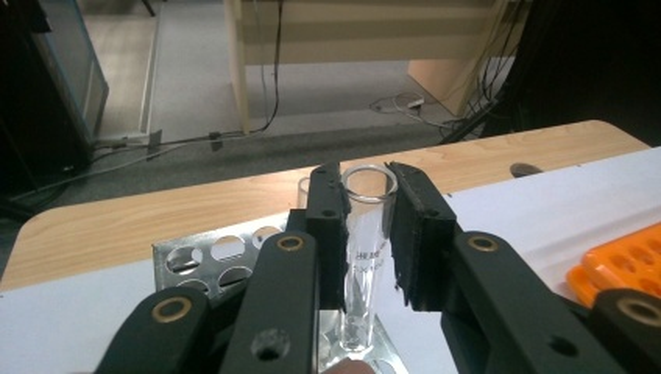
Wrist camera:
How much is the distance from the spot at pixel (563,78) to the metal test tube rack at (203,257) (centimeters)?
147 centimeters
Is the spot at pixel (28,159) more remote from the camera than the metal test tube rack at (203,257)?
yep
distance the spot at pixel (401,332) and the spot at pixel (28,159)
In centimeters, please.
145 centimeters
